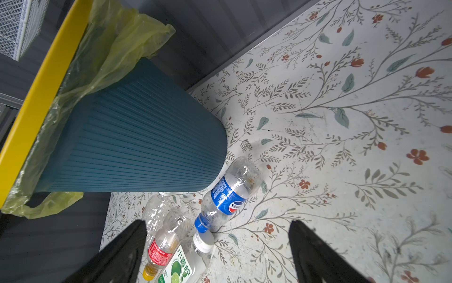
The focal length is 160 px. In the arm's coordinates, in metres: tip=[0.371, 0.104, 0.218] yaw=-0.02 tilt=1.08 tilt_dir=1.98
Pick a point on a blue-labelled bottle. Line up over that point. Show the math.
Blue-labelled bottle: at (239, 184)
Spot straight below the gripper: (299, 224)
Error right in the picture ≈ -0.069 m
Error up in the picture ≈ 0.058 m
Picture right, in the arm's axes = (cos(yaw), sin(yaw)) = (cos(-0.02), sin(-0.02)) = (1.000, -0.020)
Picture up, in the arm's axes = (-sin(yaw), cos(yaw)) = (0.020, 1.000)
Move = error right × picture right + error up × picture up = -0.069 × (1.000, -0.020) + 0.058 × (0.020, 1.000) = (-0.068, 0.059) m
New position = tip + move = (0.371, 0.104) + (-0.068, 0.059) = (0.303, 0.163) m
Distance to move = √((-0.068)² + 0.059²) = 0.090 m
Already lined up (within 0.02 m)? 0.090 ≥ 0.02, so no
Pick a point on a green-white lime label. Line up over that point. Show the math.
Green-white lime label: at (178, 271)
Spot straight below the gripper: (299, 224)
Error right in the picture ≈ -0.226 m
Error up in the picture ≈ -0.074 m
Picture right, in the arm's axes = (cos(yaw), sin(yaw)) = (cos(-0.02), sin(-0.02)) = (1.000, -0.020)
Picture up, in the arm's axes = (-sin(yaw), cos(yaw)) = (0.020, 1.000)
Move = error right × picture right + error up × picture up = -0.226 × (1.000, -0.020) + (-0.074) × (0.020, 1.000) = (-0.227, -0.069) m
New position = tip + move = (0.371, 0.104) + (-0.227, -0.069) = (0.144, 0.035) m
Distance to move = √((-0.227)² + (-0.069)²) = 0.237 m
Already lined up (within 0.02 m)? 0.237 ≥ 0.02, so no
